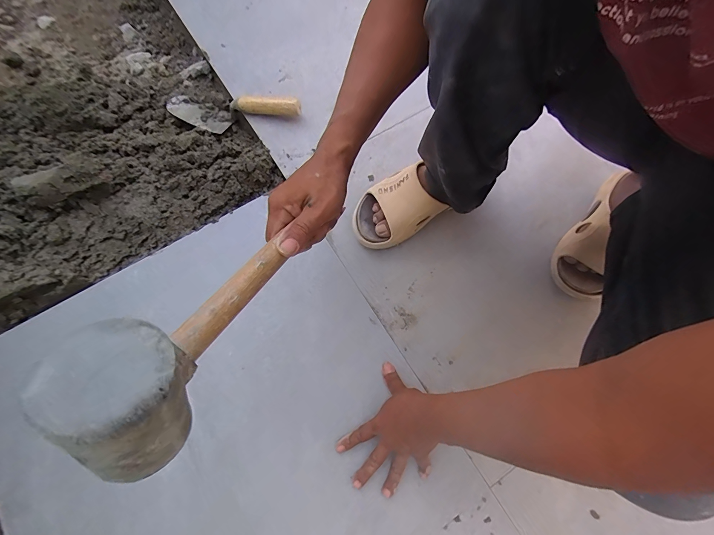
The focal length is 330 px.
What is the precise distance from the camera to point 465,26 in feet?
0.782

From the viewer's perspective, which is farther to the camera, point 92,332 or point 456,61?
point 456,61

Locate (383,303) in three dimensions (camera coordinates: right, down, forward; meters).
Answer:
(0.045, 0.061, 0.555)

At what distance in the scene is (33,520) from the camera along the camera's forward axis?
46.2 centimetres

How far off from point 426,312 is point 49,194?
0.655 metres

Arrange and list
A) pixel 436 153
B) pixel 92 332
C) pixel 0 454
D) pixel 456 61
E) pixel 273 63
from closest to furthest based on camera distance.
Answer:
1. pixel 92 332
2. pixel 456 61
3. pixel 436 153
4. pixel 0 454
5. pixel 273 63

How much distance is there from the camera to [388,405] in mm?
457

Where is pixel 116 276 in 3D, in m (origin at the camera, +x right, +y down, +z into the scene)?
(-0.401, 0.015, 0.546)

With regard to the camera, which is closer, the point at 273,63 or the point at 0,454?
the point at 0,454

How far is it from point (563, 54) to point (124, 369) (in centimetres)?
34.3

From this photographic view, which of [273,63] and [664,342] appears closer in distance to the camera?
[664,342]

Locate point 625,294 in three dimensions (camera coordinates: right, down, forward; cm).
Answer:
(27.8, 2.8, 34.0)

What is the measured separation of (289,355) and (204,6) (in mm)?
793

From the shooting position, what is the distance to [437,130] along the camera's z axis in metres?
0.363

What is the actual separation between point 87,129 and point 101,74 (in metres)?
0.175

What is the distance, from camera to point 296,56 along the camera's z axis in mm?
703

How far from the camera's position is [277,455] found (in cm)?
49.1

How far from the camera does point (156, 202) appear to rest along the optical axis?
594 millimetres

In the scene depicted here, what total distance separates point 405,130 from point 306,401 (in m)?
0.533

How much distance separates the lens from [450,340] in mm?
544

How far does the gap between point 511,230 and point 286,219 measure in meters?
0.446

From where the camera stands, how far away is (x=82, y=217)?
574 millimetres

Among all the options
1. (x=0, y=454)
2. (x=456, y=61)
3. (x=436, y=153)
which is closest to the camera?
(x=456, y=61)
